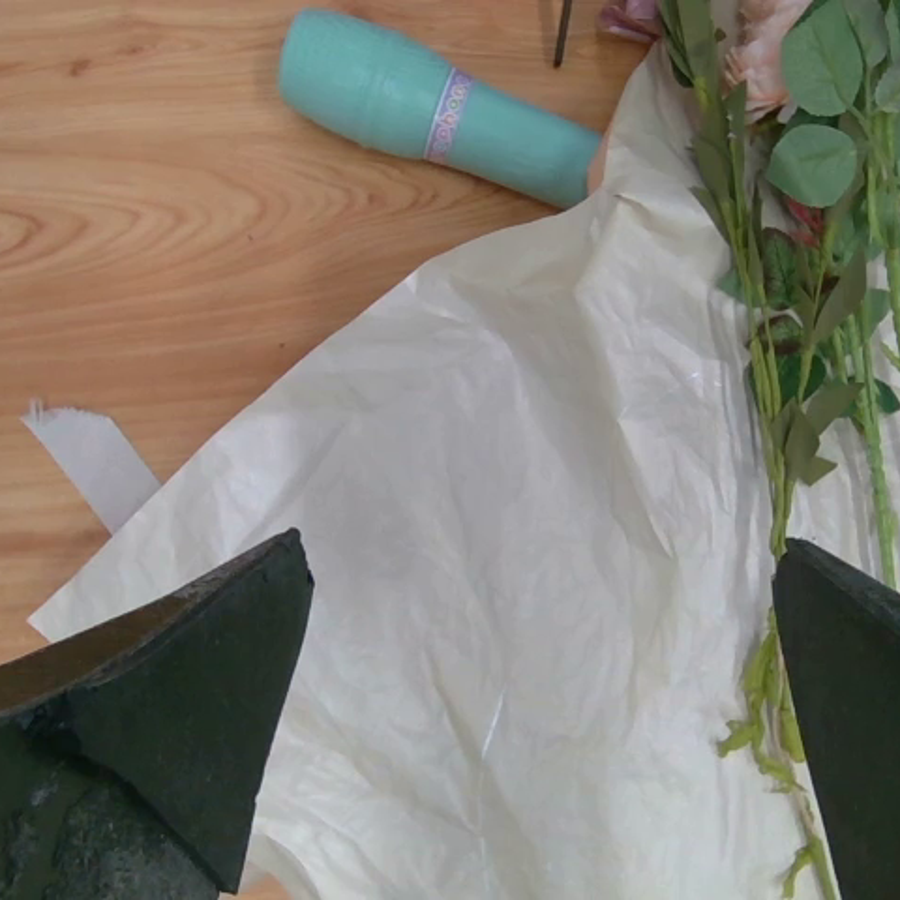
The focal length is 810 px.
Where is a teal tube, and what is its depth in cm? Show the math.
Location: (366, 79)
Endpoints: (282, 56), (592, 159)
Apparent span = sqrt((592 - 282)^2 + (159 - 56)^2) = 327 px
Actual span: about 12.3 cm
Depth = focal length * actual span / apparent span = 810 * 12.3 / 327 = 30.5 cm
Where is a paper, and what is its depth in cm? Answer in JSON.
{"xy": [497, 449], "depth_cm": 29.2}
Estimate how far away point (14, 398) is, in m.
0.306
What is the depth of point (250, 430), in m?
0.279
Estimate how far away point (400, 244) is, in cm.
33.9
